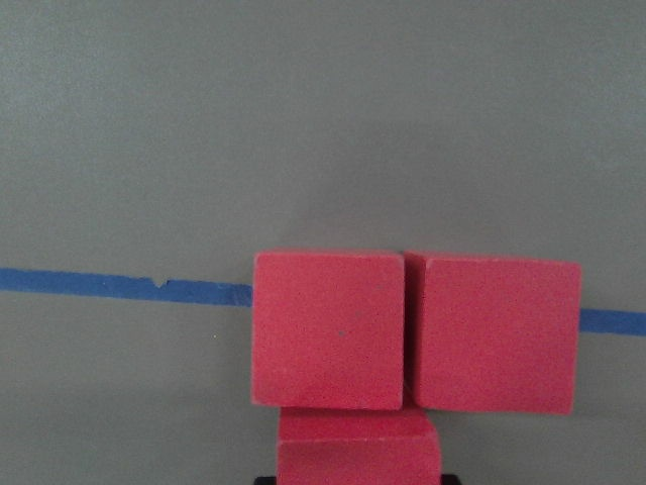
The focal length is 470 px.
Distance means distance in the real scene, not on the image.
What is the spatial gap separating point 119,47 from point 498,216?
0.178 metres

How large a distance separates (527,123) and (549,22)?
44mm

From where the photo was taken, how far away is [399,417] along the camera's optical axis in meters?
0.155

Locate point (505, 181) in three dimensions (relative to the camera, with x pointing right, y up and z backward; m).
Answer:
(0.078, 0.027, -0.201)

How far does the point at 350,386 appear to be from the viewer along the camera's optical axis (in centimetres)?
15.4

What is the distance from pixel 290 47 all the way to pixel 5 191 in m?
0.138

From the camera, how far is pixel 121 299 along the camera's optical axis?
204 mm

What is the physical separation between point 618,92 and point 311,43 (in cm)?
13.3

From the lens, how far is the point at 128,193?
202 millimetres

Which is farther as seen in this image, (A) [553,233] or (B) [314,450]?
(A) [553,233]

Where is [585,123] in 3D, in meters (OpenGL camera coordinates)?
(0.112, 0.052, -0.200)

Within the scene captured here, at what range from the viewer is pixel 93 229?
0.203 metres

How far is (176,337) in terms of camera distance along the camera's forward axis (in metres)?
0.204

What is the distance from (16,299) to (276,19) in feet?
0.542

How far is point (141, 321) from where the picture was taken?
0.669 feet

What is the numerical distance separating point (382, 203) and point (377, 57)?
0.062 m

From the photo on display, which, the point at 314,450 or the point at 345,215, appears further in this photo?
the point at 345,215

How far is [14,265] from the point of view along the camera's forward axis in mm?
203

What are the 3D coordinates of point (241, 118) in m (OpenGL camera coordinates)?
(-0.035, 0.054, -0.201)

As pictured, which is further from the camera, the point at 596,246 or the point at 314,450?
the point at 596,246

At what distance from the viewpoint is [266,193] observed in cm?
20.2
